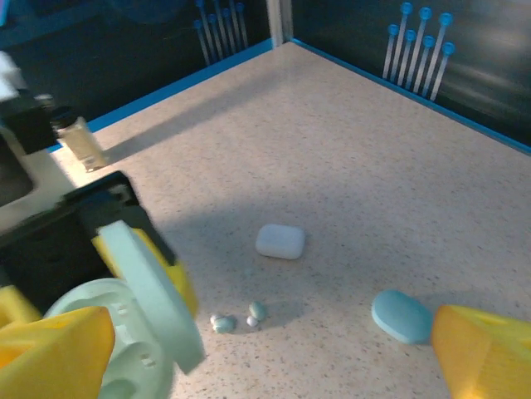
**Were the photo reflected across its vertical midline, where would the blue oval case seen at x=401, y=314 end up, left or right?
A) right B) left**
B

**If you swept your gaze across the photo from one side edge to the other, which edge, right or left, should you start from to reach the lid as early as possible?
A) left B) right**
A

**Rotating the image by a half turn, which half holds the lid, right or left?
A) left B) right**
B

